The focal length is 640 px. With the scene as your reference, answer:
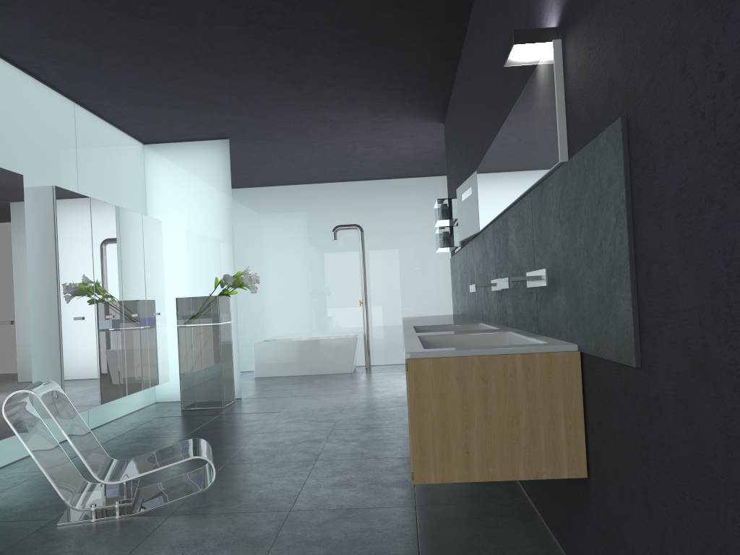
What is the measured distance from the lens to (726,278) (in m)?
1.47

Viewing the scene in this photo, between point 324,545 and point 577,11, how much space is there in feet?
9.38

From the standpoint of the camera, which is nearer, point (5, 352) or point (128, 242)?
point (5, 352)

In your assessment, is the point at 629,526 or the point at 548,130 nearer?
the point at 629,526

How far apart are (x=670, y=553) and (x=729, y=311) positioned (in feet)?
2.73

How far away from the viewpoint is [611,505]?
242 centimetres

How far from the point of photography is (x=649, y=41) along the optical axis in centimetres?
184

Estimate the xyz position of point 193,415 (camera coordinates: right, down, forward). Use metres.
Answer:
(-2.22, 1.55, 8.04)

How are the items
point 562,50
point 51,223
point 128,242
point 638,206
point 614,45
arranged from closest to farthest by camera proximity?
1. point 638,206
2. point 614,45
3. point 562,50
4. point 51,223
5. point 128,242

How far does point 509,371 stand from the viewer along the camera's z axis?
2.70 m

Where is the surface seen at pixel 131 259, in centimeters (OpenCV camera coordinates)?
(-289, -38, 778)

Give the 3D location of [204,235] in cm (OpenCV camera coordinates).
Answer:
(-240, -82, 931)

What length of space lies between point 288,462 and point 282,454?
31cm

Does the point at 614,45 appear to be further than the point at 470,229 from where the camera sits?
No

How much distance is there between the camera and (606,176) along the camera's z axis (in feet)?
7.25

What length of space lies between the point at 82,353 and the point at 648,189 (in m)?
5.97

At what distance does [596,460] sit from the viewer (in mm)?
2573

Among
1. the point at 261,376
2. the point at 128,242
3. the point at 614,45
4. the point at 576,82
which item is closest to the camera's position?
the point at 614,45

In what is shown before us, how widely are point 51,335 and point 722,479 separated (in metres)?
5.98

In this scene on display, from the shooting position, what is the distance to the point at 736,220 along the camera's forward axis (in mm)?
1417

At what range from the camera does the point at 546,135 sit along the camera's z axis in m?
2.96

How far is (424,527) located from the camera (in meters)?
3.68

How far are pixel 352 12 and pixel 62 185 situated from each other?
12.4 ft
